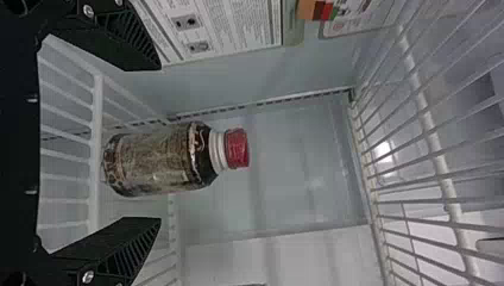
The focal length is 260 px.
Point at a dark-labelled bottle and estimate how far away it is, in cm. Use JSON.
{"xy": [172, 160], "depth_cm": 22.2}
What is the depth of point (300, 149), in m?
0.394
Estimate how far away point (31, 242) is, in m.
0.080
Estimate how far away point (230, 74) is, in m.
0.298
